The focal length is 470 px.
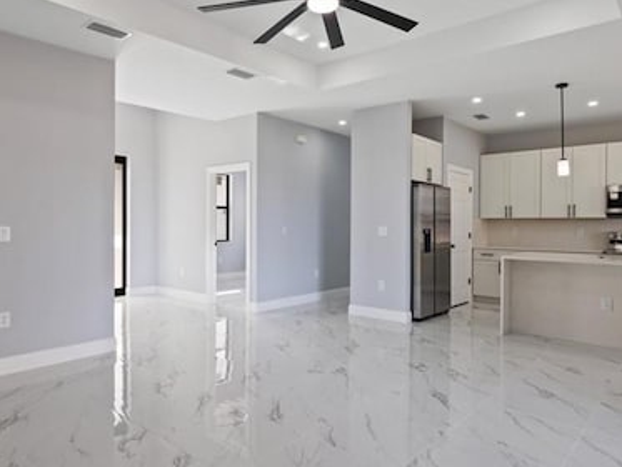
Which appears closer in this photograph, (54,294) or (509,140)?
(54,294)

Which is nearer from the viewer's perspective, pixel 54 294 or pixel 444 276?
pixel 54 294

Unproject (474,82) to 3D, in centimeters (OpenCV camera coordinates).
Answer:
(171, -159, 501)

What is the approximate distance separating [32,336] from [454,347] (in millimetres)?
3906

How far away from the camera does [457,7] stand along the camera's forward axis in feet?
12.6

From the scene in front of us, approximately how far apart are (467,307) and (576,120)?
10.2 feet

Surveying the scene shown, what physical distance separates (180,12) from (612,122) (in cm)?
623

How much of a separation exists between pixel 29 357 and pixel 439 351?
370 centimetres

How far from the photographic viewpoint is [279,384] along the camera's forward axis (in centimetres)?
361

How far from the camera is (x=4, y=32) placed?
12.1 feet

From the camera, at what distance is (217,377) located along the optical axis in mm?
3771

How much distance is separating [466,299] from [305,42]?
185 inches

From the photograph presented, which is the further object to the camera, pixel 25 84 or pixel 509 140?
pixel 509 140

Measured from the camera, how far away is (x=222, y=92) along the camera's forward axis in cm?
555

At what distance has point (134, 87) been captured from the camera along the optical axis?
17.7ft

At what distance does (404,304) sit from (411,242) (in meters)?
0.78

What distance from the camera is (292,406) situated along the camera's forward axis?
3.17 meters

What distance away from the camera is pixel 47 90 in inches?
156

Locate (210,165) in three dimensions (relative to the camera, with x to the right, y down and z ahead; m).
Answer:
(-1.57, -1.05, 7.26)

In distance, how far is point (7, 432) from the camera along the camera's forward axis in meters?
2.69

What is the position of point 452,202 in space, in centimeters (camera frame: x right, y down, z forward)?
(205, -45, 692)

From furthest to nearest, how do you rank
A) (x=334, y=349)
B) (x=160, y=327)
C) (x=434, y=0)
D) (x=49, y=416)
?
(x=160, y=327)
(x=334, y=349)
(x=434, y=0)
(x=49, y=416)

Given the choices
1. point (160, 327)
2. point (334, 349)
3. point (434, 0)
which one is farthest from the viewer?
point (160, 327)
